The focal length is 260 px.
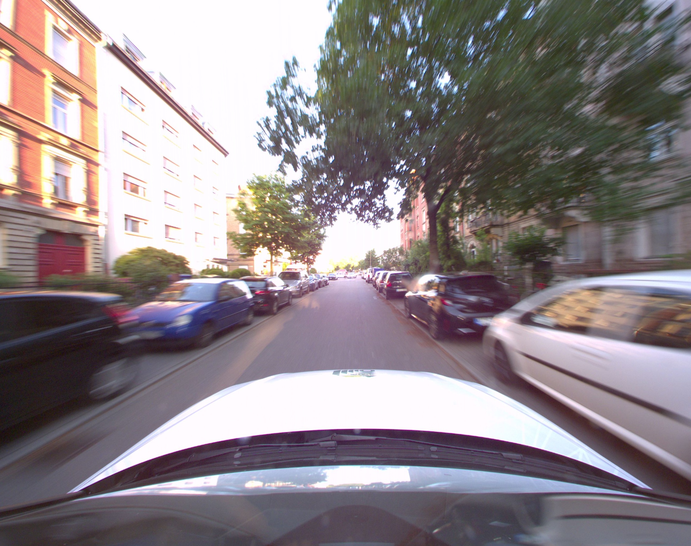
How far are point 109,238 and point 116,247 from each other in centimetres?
69

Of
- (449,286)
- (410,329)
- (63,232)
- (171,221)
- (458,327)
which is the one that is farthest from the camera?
(171,221)

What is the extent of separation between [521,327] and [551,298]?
0.48m

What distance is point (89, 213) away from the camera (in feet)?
49.8

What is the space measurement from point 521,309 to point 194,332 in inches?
223

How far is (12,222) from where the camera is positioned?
38.3 ft

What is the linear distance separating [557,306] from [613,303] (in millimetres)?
976

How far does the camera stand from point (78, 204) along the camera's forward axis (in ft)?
47.3

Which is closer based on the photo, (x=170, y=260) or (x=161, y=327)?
(x=161, y=327)

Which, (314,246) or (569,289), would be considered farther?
(314,246)

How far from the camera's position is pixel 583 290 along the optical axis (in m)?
2.40

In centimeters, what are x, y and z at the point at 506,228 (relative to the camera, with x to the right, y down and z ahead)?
(1169, -318, 1942)

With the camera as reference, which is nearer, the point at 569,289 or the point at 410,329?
the point at 569,289

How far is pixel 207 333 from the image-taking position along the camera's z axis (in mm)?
5709

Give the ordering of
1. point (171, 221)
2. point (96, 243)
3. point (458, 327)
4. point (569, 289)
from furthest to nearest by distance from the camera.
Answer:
point (171, 221), point (96, 243), point (458, 327), point (569, 289)

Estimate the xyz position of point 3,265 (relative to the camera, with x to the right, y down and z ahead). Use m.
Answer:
(-15.41, -0.25, 11.48)

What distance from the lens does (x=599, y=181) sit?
5.24m

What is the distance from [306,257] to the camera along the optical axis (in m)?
32.0

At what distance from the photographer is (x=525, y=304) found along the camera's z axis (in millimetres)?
3083

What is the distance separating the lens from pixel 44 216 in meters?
12.8

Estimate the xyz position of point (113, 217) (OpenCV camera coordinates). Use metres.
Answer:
(-15.27, -3.42, 16.66)

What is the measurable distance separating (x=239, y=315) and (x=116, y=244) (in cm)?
1584

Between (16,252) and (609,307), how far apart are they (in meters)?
19.9
